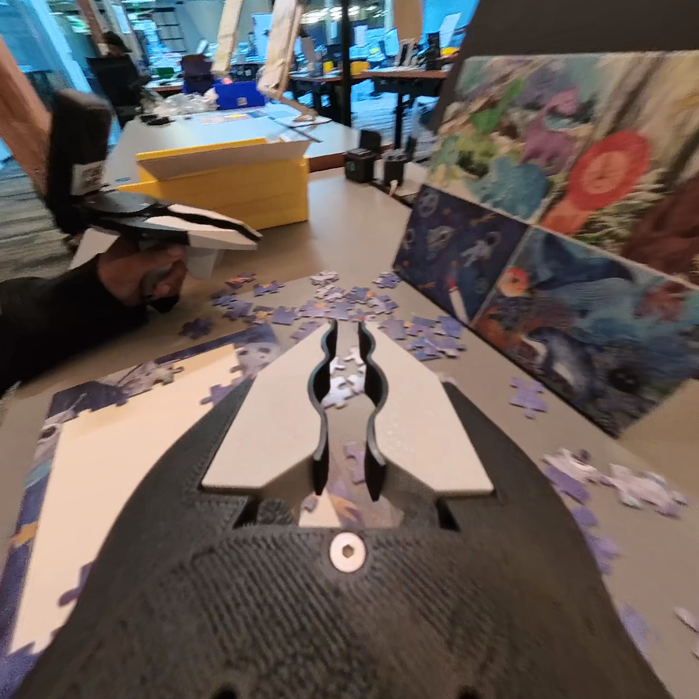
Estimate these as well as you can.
Input: The dark sleeve at (73, 309) is how far from the camera?
Output: 29.9 centimeters
Input: Say which is nearer to the lens: the surface at (282, 434) or the yellow box at (234, 189).
Output: The surface at (282, 434)
Input: distance camera the surface at (95, 269)
Output: 30.3 centimeters
Input: Give an estimate of the distance between the surface at (628, 520) and the dark sleeve at (73, 309).
Output: 49.7 centimeters
